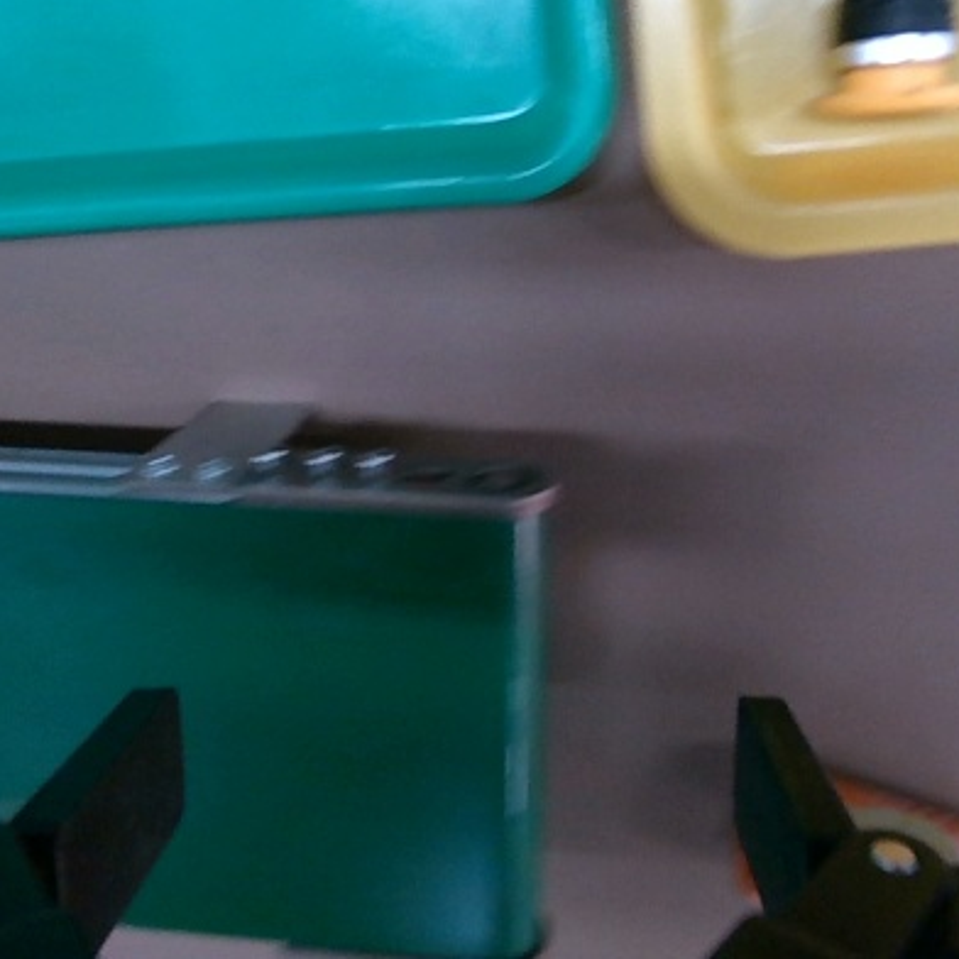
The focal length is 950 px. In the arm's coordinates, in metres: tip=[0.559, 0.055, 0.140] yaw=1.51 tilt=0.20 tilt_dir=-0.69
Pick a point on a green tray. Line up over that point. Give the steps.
Green tray: pixel (47, 6)
Going straight down, the gripper lands at: (521, 523)
Error right in the picture ≈ -0.148 m
Error up in the picture ≈ 0.132 m
Picture right, in the arm's axes = (cos(yaw), sin(yaw)) = (cos(1.51), sin(1.51)) = (0.061, 0.998)
Picture up, in the arm's axes = (-sin(yaw), cos(yaw)) = (-0.998, 0.061)
Move = error right × picture right + error up × picture up = -0.148 × (0.061, 0.998) + 0.132 × (-0.998, 0.061) = (-0.141, -0.140) m
Goal = tip + move = (0.559, 0.055) + (-0.141, -0.140) = (0.418, -0.085) m
Length of the move = √((-0.141)² + (-0.140)²) = 0.199 m
Lined up before the move (within 0.02 m)? 0.199 ≥ 0.02, so no
